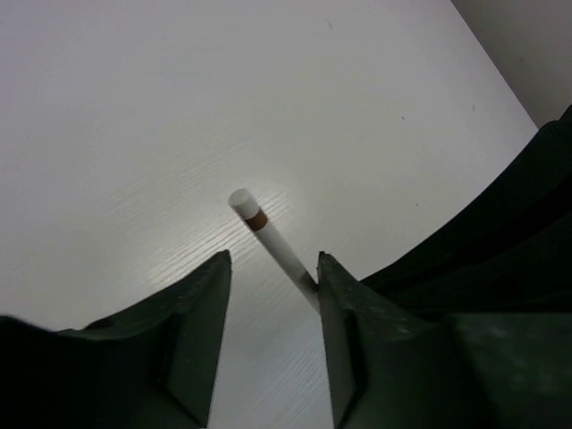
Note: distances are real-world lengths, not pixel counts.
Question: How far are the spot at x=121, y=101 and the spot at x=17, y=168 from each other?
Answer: 10 cm.

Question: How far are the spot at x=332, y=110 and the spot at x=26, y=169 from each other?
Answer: 29 cm.

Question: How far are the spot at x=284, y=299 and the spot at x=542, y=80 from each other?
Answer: 62 cm.

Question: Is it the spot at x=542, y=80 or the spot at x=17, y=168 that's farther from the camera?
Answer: The spot at x=542, y=80.

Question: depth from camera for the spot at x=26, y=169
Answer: 26 cm.

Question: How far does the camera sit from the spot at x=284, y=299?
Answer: 31 cm.

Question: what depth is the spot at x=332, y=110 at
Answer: 39 cm.

